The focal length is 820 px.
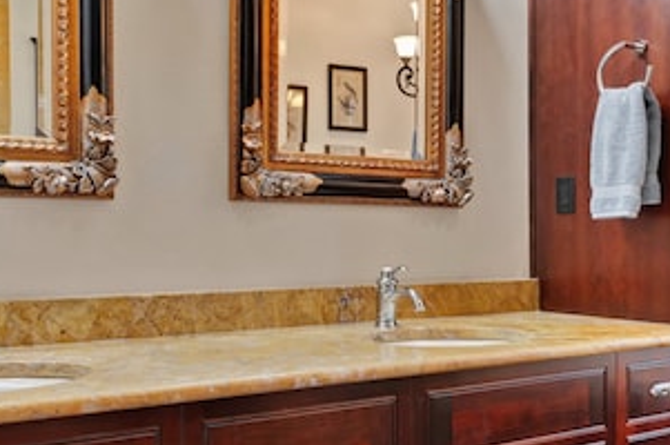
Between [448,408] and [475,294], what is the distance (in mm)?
795

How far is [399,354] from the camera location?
168 cm

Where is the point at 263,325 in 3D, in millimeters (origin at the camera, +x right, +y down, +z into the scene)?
(-179, 260, 2067)

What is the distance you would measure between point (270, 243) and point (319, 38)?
57 cm

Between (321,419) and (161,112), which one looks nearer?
(321,419)

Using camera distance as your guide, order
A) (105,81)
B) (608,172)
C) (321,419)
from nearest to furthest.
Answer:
(321,419)
(105,81)
(608,172)

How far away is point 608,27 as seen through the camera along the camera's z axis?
2379 mm

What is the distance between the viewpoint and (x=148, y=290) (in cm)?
194

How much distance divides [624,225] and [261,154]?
1.06 m

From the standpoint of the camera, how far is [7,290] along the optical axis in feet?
5.82

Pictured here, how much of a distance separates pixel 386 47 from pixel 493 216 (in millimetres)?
616

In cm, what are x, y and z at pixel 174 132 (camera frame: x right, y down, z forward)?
(-38, -22, 197)

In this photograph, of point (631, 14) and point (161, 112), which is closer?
point (161, 112)

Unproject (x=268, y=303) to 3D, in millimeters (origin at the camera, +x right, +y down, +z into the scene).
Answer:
(-168, 205, 2075)

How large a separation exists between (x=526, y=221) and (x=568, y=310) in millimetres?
306

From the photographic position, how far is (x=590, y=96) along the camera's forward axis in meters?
2.43

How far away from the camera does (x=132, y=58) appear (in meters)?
1.92

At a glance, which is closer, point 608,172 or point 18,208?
point 18,208

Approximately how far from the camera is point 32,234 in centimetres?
180

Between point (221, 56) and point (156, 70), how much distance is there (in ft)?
0.56

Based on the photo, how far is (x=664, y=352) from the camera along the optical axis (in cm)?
204

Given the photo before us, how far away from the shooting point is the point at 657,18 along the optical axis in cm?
225

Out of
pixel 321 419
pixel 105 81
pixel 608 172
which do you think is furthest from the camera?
pixel 608 172
